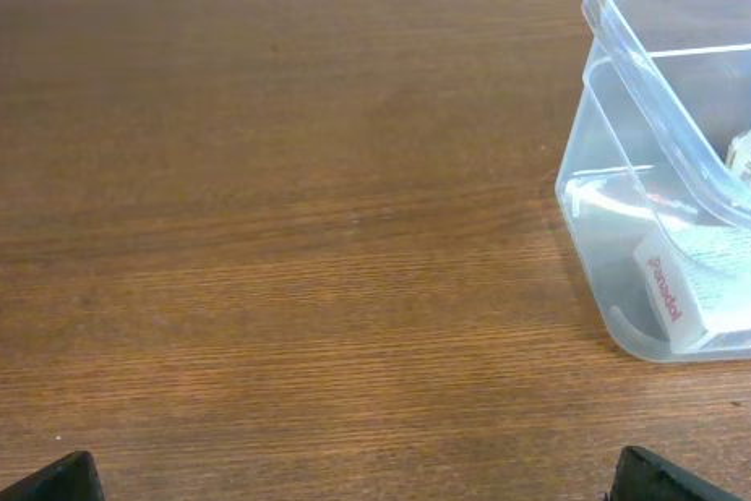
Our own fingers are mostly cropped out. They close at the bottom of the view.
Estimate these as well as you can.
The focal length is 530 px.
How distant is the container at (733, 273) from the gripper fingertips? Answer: 18.2 centimetres
